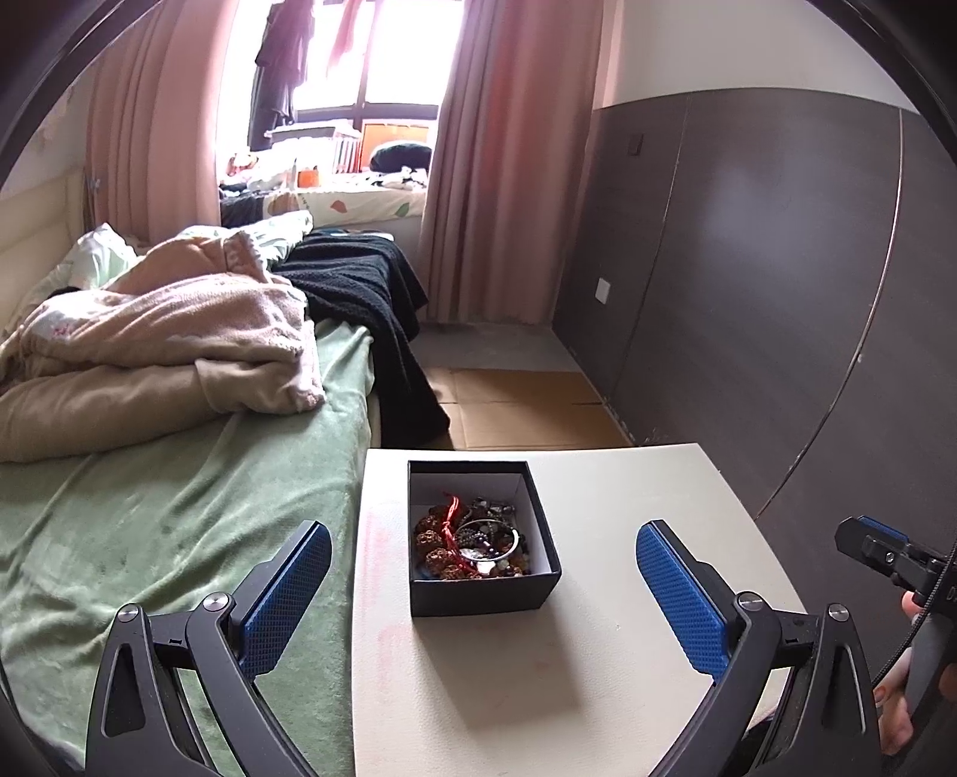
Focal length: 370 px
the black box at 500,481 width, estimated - 10.5 centimeters
